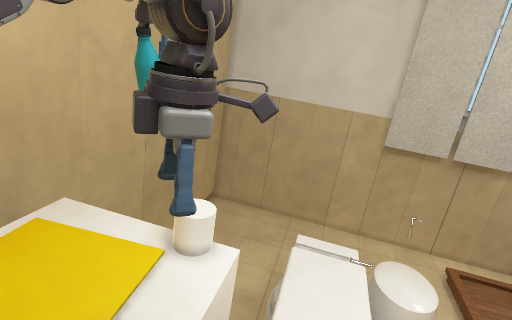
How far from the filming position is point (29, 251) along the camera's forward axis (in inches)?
29.28

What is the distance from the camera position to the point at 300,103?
8.495 feet

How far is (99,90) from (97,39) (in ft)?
0.641

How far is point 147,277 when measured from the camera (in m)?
0.740

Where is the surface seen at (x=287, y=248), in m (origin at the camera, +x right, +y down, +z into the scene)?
(0.242, 0.679, 2.425)

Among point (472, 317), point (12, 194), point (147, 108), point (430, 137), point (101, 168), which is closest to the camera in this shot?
point (147, 108)

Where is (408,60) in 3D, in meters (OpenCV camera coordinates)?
(1.112, -0.725, 2.302)

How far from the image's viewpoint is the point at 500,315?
199.3 cm

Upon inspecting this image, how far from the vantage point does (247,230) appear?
2.577m

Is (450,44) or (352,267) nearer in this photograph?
(352,267)

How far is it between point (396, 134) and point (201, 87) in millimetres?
2374

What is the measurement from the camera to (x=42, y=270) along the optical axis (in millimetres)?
695

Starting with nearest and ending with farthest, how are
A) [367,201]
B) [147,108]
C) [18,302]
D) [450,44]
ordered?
[147,108]
[18,302]
[450,44]
[367,201]

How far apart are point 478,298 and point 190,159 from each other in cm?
256.9

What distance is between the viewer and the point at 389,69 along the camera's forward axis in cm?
235.1

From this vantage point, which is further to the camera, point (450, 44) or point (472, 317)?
point (450, 44)

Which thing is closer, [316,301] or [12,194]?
[12,194]

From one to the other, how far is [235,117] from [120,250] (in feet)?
6.780

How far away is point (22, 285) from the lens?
2.127 ft

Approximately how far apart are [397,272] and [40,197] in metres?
1.736

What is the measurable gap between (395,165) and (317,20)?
50.63 inches

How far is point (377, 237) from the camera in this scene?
2.743 meters

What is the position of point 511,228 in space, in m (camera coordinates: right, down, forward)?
(1.977, 0.530, 2.444)
